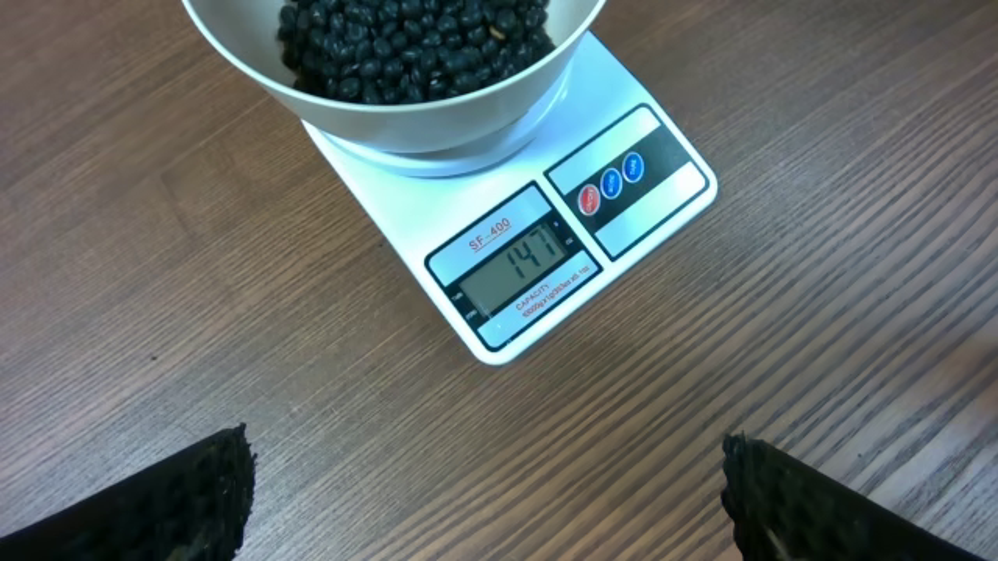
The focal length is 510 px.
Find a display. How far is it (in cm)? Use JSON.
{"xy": [532, 256], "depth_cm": 24.2}
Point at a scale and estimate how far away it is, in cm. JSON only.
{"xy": [521, 215], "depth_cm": 24.5}
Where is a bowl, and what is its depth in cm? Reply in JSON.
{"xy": [428, 127], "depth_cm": 18.1}
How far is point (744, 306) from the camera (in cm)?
25.9
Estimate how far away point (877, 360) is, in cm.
25.4
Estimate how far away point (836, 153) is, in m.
0.280
